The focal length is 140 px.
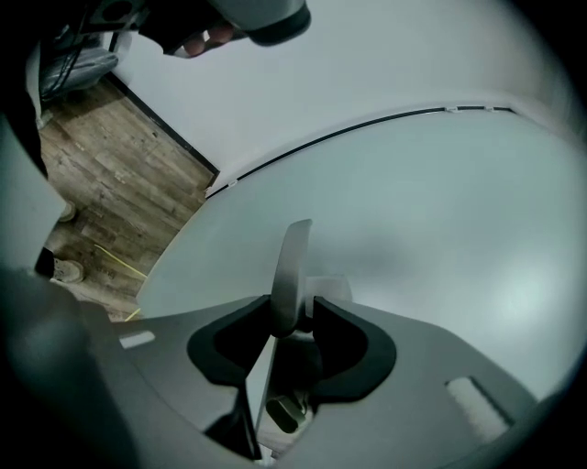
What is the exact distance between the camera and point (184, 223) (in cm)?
81.2

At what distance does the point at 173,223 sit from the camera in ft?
2.435

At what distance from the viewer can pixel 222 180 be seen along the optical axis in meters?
0.856

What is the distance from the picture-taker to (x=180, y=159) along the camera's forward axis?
2.530ft

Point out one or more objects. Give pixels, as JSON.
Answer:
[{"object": "handle", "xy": [294, 260]}]

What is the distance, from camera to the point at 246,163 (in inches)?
30.70

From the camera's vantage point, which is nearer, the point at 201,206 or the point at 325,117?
the point at 325,117

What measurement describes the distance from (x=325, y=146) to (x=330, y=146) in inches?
1.28

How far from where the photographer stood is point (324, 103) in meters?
0.491

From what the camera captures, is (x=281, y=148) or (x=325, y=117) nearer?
(x=325, y=117)

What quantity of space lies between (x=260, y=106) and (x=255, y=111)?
39mm

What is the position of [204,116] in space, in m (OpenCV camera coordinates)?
(-0.504, -0.647, 0.562)

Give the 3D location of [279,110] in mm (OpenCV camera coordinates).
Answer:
(-75, -591, 544)

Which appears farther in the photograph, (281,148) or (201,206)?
(201,206)

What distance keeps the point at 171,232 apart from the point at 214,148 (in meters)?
0.613

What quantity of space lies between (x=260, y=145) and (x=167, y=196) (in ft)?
2.259

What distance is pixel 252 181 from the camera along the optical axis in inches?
27.41

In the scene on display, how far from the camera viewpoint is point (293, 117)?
56.5 centimetres
